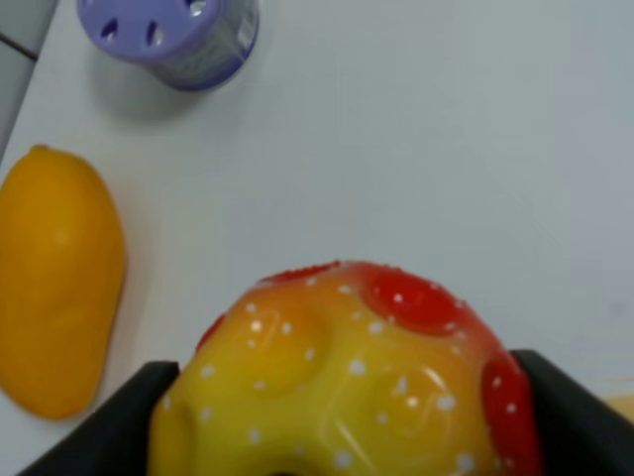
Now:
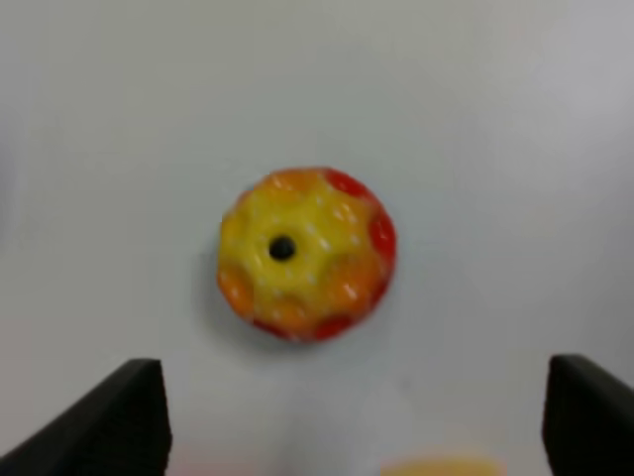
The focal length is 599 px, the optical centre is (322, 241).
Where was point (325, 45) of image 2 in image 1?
out of view
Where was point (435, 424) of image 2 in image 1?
out of view
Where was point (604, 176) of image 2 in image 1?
out of view
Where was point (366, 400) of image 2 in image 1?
[590, 309]
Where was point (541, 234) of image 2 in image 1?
out of view
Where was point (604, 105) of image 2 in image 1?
out of view
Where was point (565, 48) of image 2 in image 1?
out of view
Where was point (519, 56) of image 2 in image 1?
out of view
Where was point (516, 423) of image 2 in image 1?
out of view
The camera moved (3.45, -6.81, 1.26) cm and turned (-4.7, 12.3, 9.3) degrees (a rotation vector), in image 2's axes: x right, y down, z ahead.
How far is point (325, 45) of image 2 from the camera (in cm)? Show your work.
Same point in image 1: out of view, so can't triangulate
Depth by eye ≈ 24.8 cm
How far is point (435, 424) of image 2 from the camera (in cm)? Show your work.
Same point in image 1: out of view, so can't triangulate
Depth by eye ≈ 23.1 cm
